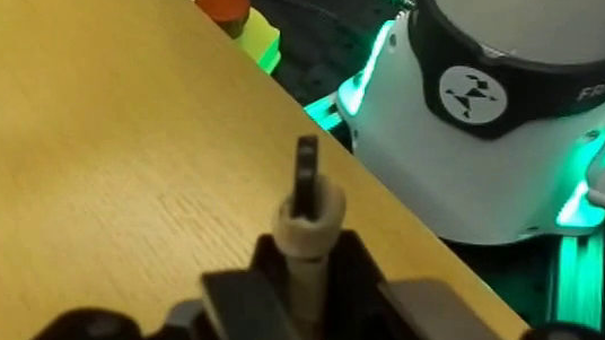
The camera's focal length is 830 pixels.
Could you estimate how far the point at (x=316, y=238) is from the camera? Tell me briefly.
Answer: The range from the camera to the point at (x=316, y=238) is 15 centimeters.
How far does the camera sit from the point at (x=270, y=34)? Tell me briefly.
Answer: The distance between the lens and the point at (x=270, y=34) is 59 centimeters.
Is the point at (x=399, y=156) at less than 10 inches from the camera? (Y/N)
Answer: N
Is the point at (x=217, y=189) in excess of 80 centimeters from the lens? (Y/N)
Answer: N
